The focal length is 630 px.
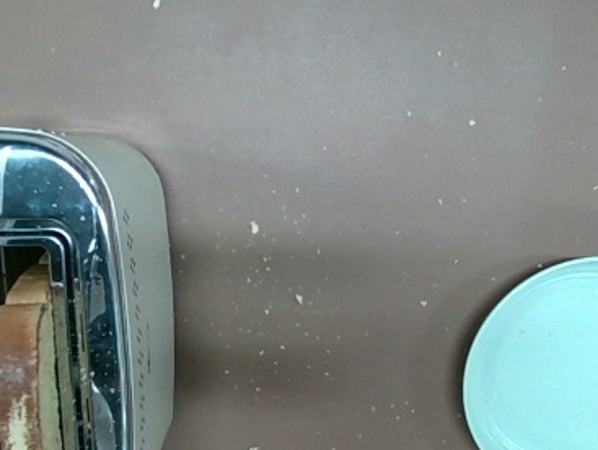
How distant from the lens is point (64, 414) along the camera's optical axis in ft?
0.981

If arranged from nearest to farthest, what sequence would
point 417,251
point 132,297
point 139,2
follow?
point 132,297, point 139,2, point 417,251

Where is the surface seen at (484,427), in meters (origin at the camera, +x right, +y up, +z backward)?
(0.149, -0.164, -0.504)

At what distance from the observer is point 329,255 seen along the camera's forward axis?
19.46 inches

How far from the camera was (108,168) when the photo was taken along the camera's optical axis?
0.336m

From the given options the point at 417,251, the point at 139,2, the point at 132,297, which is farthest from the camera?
the point at 417,251

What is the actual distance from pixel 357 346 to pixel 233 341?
3.90 inches

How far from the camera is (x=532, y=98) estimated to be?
49.0 centimetres

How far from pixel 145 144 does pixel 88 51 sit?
0.256 feet

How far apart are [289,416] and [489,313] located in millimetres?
181

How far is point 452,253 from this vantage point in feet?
1.639

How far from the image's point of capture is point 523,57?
48.6 centimetres

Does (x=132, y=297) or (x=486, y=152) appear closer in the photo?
(x=132, y=297)

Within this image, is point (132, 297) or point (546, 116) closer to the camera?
point (132, 297)

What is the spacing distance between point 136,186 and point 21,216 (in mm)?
99

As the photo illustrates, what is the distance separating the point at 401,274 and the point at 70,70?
294 millimetres

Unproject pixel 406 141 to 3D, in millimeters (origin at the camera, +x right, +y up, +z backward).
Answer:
(80, 62, -488)

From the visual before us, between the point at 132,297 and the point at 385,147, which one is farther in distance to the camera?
the point at 385,147

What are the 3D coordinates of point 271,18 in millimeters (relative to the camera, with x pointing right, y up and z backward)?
(-21, 149, -472)

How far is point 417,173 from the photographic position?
491mm

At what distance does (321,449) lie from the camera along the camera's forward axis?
0.512 m

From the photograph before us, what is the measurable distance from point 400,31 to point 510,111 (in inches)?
4.03

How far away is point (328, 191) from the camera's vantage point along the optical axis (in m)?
0.489
